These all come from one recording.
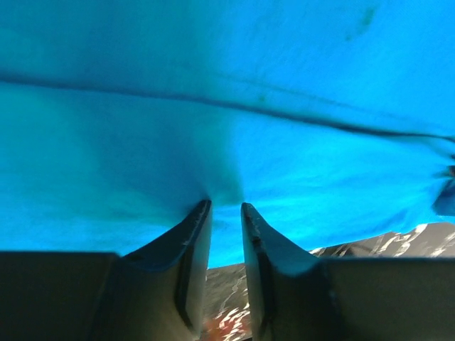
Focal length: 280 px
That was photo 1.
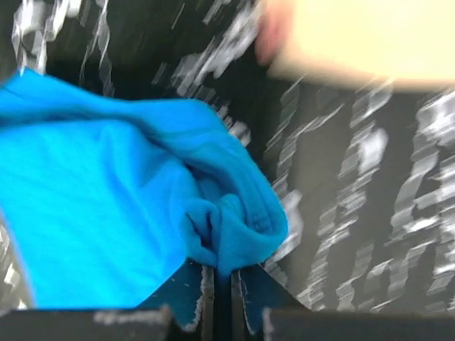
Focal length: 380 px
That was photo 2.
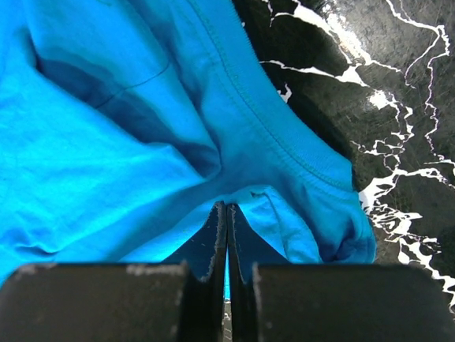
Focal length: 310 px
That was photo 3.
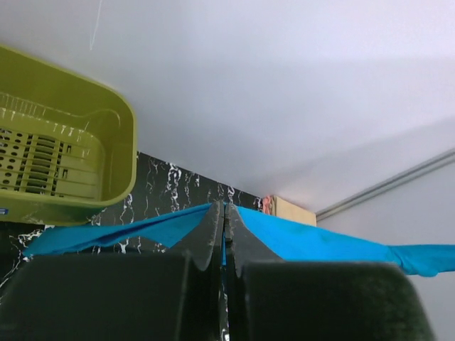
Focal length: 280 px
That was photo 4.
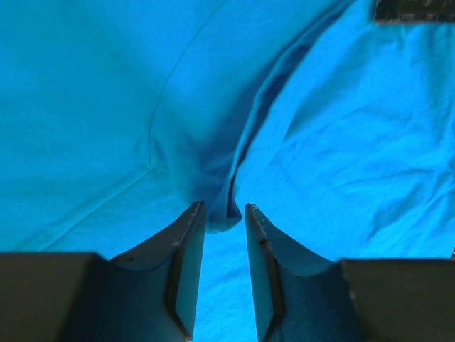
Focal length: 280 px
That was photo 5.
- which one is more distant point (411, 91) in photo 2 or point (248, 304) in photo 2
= point (411, 91) in photo 2
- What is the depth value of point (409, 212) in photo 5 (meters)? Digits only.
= 0.244
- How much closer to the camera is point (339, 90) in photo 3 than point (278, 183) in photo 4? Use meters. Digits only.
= 0.804
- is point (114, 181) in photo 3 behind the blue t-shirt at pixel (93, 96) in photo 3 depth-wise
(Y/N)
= Y
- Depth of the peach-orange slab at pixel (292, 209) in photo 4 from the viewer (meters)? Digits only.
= 1.023
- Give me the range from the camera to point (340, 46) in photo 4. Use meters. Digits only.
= 0.538
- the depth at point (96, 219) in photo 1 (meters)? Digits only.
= 0.128
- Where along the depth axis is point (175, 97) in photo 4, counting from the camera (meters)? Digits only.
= 0.617
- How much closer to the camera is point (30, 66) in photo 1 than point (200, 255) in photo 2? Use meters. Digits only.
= 0.028
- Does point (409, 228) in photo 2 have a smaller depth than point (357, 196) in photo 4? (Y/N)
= Y
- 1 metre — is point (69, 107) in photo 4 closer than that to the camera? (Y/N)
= Y
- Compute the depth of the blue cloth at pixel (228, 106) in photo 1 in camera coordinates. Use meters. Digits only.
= 0.117
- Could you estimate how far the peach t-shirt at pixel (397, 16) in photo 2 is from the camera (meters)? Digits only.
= 0.244
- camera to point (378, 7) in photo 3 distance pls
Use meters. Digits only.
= 0.118
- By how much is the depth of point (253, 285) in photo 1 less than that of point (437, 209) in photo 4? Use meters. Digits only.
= 0.727
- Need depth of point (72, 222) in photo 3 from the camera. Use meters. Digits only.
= 0.210
